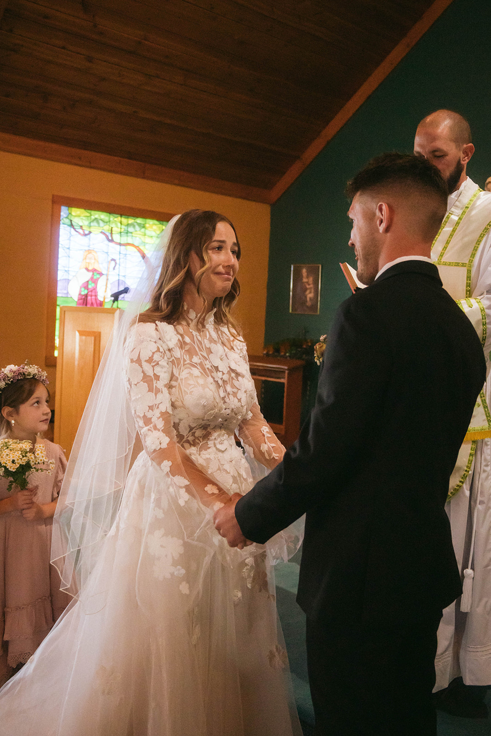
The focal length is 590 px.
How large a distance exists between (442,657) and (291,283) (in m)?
6.26

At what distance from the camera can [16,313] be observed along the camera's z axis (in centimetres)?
650

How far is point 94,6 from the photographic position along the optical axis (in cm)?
514

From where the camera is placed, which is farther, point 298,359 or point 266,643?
point 298,359

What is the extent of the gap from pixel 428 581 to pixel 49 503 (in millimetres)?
1823

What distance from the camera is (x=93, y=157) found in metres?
6.77

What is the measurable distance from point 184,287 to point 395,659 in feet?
4.29

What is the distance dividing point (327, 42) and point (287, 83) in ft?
1.95

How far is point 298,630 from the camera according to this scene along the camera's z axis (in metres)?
2.97

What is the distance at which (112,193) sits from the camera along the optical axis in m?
7.01

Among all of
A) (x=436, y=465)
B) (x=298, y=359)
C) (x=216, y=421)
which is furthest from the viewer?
(x=298, y=359)

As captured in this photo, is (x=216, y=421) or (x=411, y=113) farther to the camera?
(x=411, y=113)

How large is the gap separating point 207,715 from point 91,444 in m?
0.94

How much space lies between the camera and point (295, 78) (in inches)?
258

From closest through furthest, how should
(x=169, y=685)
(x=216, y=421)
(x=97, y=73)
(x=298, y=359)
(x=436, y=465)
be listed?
(x=436, y=465)
(x=169, y=685)
(x=216, y=421)
(x=97, y=73)
(x=298, y=359)

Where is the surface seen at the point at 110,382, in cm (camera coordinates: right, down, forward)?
(-47, 5, 207)

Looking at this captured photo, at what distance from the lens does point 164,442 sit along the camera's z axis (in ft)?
5.93

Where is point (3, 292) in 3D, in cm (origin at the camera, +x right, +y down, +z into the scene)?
(-262, -82, 640)

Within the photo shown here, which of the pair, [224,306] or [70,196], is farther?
[70,196]

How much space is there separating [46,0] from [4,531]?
4548 millimetres

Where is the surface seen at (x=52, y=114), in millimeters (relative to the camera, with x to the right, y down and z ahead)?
(-2010, -2641, 6160)

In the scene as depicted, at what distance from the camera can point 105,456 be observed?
203 cm

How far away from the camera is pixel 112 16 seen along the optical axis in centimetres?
527
